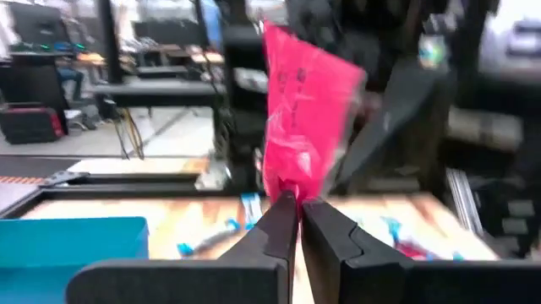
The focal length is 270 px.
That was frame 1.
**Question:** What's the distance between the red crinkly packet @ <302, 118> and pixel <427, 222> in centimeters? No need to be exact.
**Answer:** Best guess: 43 cm.

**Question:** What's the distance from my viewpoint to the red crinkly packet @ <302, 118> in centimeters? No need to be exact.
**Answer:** Roughly 10 cm.

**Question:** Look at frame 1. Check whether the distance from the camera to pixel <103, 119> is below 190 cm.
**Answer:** no

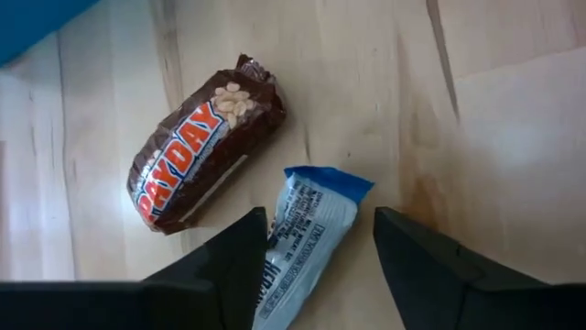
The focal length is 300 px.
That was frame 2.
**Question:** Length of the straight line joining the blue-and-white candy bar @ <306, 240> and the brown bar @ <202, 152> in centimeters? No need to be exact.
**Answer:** I'd say 5 cm.

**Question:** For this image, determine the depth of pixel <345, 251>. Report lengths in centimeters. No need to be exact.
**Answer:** About 11 cm from the camera.

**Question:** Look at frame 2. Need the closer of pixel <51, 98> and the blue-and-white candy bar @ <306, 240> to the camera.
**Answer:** The nearer one is the blue-and-white candy bar @ <306, 240>.

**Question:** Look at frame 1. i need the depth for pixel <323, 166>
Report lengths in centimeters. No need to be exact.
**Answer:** I'd estimate 10 cm.

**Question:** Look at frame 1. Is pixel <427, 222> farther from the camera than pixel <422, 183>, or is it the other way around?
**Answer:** Pixel <422, 183> is further away.

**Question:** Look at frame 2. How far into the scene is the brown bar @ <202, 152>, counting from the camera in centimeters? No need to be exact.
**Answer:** About 11 cm from the camera.

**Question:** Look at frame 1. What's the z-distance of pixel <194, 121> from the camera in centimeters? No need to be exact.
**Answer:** Depth: 400 cm.

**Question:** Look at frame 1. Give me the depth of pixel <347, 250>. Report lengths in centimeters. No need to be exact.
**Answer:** Depth: 6 cm.

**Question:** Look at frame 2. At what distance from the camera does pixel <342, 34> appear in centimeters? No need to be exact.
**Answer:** Somewhere near 12 cm.

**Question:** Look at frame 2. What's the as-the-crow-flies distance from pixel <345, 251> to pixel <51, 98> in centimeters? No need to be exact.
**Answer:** My estimate is 23 cm.

